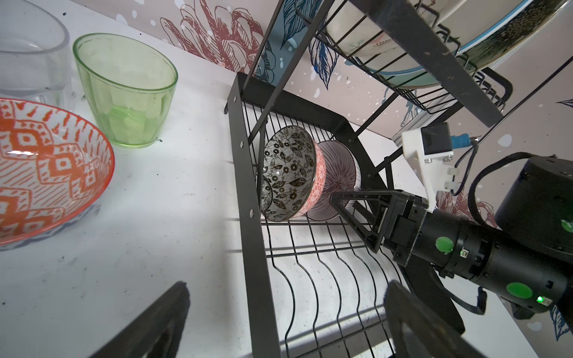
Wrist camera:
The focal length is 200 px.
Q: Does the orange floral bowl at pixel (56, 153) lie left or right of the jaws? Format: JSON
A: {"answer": "left"}
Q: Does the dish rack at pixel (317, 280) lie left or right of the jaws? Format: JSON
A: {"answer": "right"}
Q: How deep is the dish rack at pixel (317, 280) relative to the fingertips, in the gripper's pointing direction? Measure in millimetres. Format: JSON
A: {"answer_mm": 120}
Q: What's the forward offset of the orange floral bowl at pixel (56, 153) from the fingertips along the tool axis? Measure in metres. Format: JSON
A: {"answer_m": 0.116}
